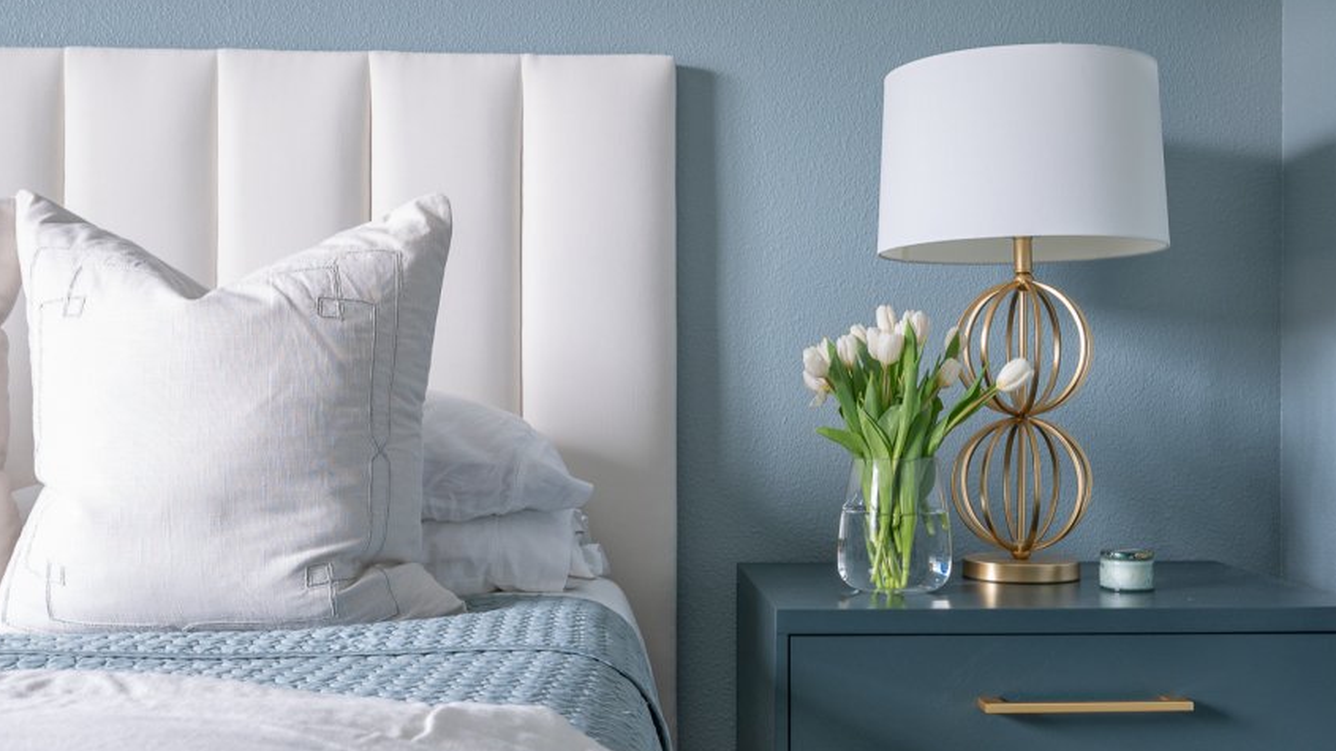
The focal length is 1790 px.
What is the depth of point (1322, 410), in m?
2.365
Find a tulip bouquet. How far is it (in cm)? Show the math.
Position in the image: (898, 438)
Opposite edges: (890, 590), (906, 313)
Size in the image = sqrt((906 - 890)^2 + (590 - 313)^2) = 277 px
Actual size ≈ 32.8 cm
Distance from the camera = focal length * actual size / size in the image = 1790 * 32.8 / 277 = 212.0 cm
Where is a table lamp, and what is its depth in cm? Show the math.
Position in the image: (1025, 211)
Opposite edges: (1022, 579), (1025, 45)
Size in the image = sqrt((1025 - 1022)^2 + (579 - 45)^2) = 534 px
Actual size ≈ 63.7 cm
Distance from the camera = focal length * actual size / size in the image = 1790 * 63.7 / 534 = 213.5 cm
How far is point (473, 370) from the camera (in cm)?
234.5
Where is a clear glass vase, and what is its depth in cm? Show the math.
Position in the image: (895, 528)
Opposite edges: (892, 459), (897, 595)
Size in the image = sqrt((897 - 892)^2 + (595 - 459)^2) = 136 px
Actual size ≈ 15.9 cm
Distance from the camera = focal length * actual size / size in the image = 1790 * 15.9 / 136 = 209.3 cm
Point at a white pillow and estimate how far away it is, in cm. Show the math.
Position in the image: (225, 433)
Opposite edges: (13, 554), (430, 331)
Size in the image = sqrt((430 - 13)^2 + (554 - 331)^2) = 473 px
Actual size ≈ 46.6 cm
Distance from the camera = focal length * actual size / size in the image = 1790 * 46.6 / 473 = 176.4 cm
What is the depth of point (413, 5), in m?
2.408
